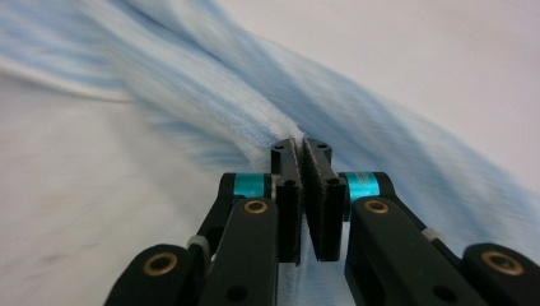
Q: Calculate the distance from the point at x=504, y=157 to the cloth at x=210, y=89.
[1] 15.8 centimeters
[2] 29.0 centimeters
[3] 53.4 centimeters
A: 1
Q: Distance of the cloth at x=210, y=89 from the lens?
[1] 15.1 centimeters
[2] 8.3 centimeters
[3] 27.7 centimeters
A: 1
Q: The point at x=482, y=107 is further than the point at x=510, y=185 by how much?
[1] 7.4 centimeters
[2] 3.7 centimeters
A: 2
Q: what is distance of the point at x=504, y=157 to the camera
[1] 14.1 centimeters
[2] 25.7 centimeters
A: 1
Q: Estimate the distance from the camera to the point at x=296, y=84.
[1] 24.9 centimeters
[2] 64.3 centimeters
[3] 15.5 centimeters
[4] 40.0 centimeters
A: 3
Q: Please tell me the depth of the point at x=502, y=145 as seen from the camera.
[1] 6.8 centimeters
[2] 3.2 centimeters
[3] 14.4 centimeters
[4] 1.5 centimeters
A: 3
